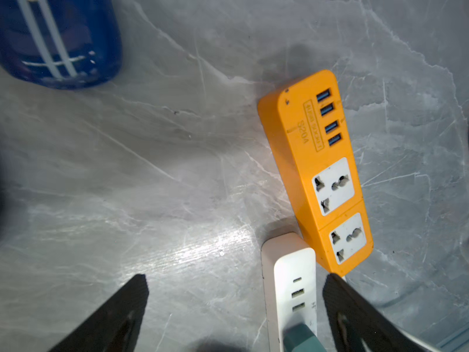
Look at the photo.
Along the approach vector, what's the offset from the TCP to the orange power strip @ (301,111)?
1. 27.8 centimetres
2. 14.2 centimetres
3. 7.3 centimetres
3
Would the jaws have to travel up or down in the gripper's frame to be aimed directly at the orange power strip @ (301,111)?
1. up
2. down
1
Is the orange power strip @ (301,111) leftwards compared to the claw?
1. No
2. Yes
1
